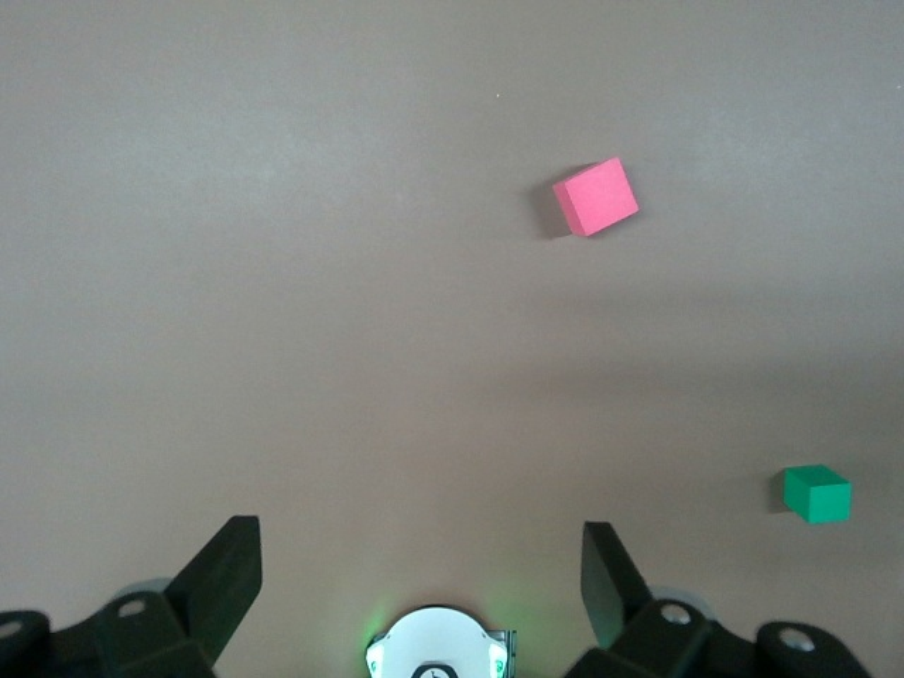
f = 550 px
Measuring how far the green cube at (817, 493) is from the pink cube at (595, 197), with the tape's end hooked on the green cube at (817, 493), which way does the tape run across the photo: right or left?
Left
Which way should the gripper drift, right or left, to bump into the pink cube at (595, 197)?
Right
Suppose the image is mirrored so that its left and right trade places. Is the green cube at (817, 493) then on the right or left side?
Left
